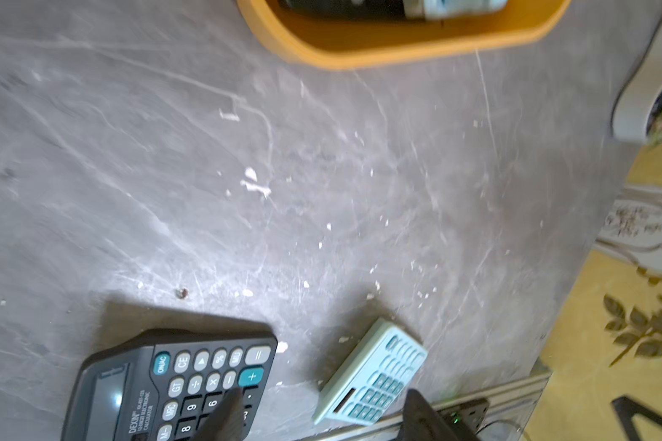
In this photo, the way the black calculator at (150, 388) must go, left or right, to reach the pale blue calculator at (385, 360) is right.
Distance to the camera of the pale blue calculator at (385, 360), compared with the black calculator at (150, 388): farther.
